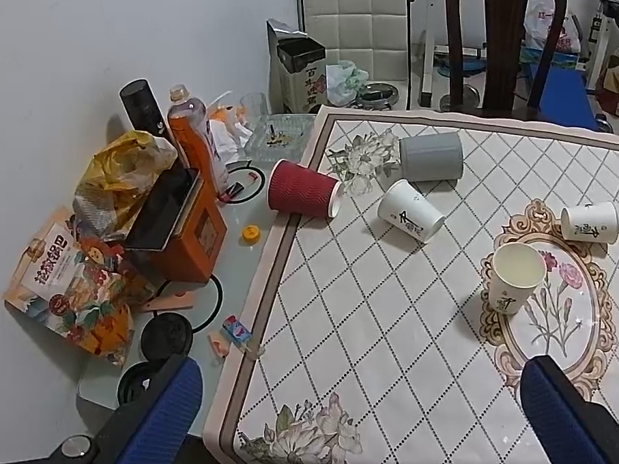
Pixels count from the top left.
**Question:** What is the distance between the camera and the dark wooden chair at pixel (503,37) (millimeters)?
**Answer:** 1269 millimeters.

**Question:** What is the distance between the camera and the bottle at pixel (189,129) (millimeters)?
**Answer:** 641 millimeters.

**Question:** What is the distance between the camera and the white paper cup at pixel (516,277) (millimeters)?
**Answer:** 532 millimeters.

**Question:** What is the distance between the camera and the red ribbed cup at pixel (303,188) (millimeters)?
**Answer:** 671 millimeters.

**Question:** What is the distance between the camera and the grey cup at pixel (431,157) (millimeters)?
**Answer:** 701 millimeters.

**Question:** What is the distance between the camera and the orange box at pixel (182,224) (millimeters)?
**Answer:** 566 millimeters.

